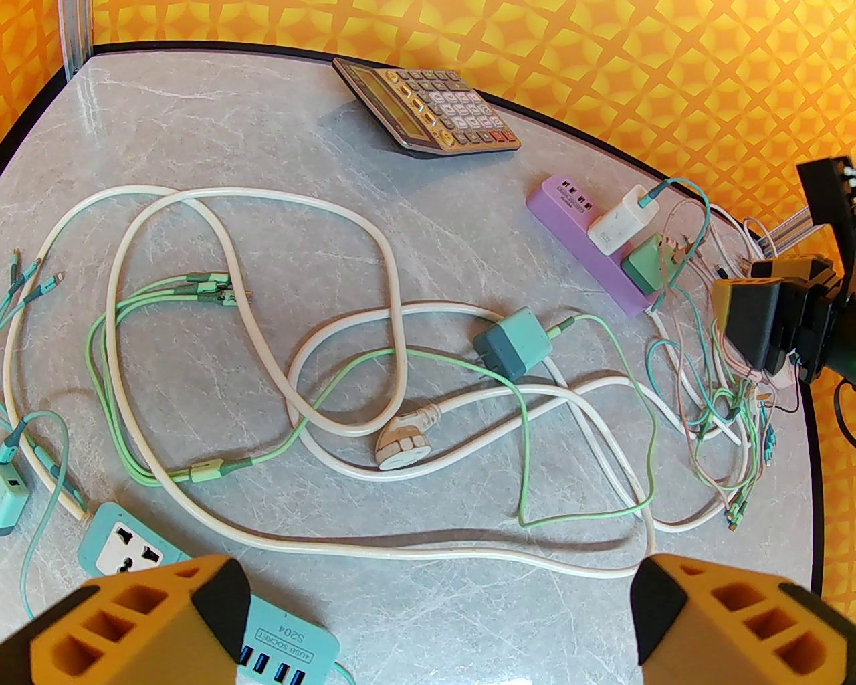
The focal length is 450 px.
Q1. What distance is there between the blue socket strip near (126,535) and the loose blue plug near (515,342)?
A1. 28.8 centimetres

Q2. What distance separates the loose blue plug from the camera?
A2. 32.0 centimetres

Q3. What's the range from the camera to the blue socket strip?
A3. 19.3 centimetres

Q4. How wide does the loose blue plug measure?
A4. 5.1 centimetres

